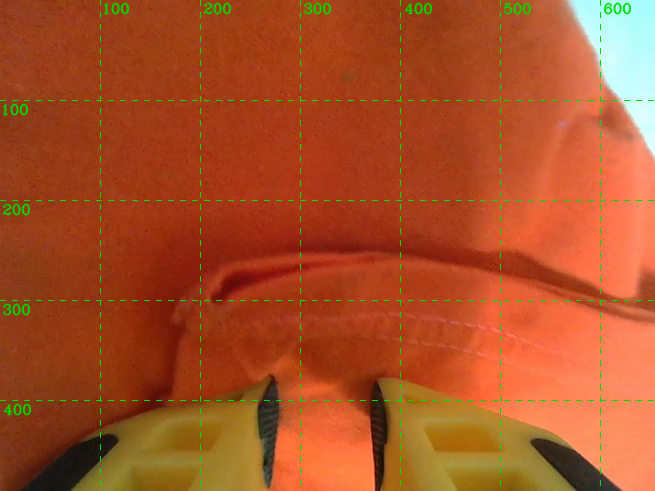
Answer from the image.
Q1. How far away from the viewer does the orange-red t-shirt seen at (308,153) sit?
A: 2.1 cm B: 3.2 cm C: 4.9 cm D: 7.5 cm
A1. D

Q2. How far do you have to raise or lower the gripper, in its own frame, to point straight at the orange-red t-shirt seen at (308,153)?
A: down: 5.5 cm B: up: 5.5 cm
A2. B

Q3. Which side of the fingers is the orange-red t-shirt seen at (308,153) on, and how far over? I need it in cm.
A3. left: 0.3 cm

